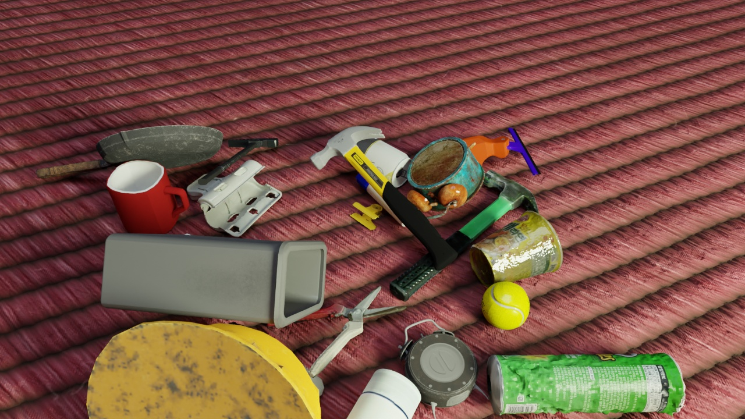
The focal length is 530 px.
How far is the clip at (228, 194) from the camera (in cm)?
89.7
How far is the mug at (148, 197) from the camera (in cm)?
85.7
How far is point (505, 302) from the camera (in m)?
0.708
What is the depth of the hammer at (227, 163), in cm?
88.5
